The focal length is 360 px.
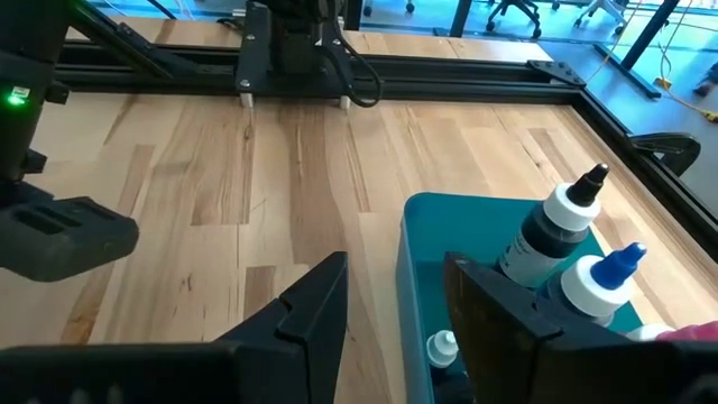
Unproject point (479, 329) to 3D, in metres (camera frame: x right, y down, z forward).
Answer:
(0.025, 0.028, 0.080)

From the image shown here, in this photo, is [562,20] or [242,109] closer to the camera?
[242,109]

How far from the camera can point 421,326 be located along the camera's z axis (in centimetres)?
18.2

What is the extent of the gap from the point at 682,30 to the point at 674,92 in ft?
3.982

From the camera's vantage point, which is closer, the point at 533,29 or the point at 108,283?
the point at 108,283

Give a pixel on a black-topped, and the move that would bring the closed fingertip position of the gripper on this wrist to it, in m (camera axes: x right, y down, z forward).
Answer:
(561, 225), offset (0.103, -0.006, 0.103)

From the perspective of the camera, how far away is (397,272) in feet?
0.844

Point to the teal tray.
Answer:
(417, 269)

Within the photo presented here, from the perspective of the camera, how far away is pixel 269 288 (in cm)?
25.1

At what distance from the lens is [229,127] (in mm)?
360

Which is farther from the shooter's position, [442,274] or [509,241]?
[442,274]

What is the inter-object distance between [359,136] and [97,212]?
9.69 inches

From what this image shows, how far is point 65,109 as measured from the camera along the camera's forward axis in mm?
344

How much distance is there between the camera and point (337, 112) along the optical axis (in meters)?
0.401

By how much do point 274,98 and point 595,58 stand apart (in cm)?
314.9

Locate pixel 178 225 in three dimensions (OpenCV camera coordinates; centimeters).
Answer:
(-14.2, 1.7, 27.5)

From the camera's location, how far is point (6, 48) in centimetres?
15.2

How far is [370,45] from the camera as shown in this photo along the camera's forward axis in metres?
0.503

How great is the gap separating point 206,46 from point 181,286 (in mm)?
302
